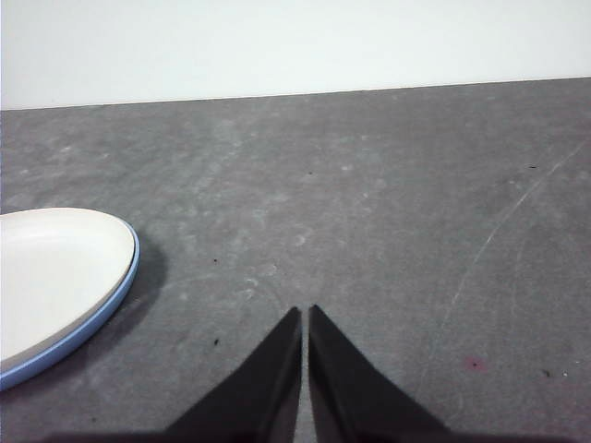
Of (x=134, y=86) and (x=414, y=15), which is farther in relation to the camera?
(x=134, y=86)

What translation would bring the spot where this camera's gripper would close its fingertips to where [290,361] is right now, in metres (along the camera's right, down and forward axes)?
(-0.004, 0.001, -0.032)

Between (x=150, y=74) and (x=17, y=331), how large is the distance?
0.567 metres

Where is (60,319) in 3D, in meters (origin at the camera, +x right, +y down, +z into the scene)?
(-0.169, 0.070, 0.292)

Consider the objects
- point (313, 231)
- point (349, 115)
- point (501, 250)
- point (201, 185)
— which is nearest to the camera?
point (501, 250)

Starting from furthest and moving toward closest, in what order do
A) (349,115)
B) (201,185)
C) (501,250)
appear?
(349,115)
(201,185)
(501,250)

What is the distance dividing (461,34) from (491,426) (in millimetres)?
599

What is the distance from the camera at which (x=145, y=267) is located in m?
0.349

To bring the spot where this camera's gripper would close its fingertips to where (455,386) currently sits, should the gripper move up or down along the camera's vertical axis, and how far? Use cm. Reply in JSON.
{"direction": "down", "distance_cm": 6.2}

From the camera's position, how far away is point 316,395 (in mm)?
105

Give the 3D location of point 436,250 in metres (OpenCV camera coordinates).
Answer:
(0.106, 0.024, 0.331)

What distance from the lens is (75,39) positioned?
2.368 feet

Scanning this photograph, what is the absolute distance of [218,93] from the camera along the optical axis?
742 mm

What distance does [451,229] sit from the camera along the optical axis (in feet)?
1.159

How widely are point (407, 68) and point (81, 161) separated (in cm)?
50.9

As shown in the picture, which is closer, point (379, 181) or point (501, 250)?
point (501, 250)

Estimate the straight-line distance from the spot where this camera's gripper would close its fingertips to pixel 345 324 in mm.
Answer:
160

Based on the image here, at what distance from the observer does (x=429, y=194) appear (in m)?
0.405

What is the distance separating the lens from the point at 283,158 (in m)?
0.507

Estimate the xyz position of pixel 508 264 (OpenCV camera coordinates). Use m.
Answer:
(0.152, 0.033, 0.310)

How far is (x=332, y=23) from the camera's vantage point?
0.657m

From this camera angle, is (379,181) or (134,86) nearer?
(379,181)

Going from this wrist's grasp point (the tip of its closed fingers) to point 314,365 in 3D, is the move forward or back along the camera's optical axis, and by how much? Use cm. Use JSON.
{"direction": "back", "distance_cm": 2.0}

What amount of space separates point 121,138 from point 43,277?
333 millimetres

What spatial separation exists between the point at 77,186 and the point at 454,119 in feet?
1.582

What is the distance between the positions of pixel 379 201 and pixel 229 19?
451 millimetres

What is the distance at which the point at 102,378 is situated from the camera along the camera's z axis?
257 mm
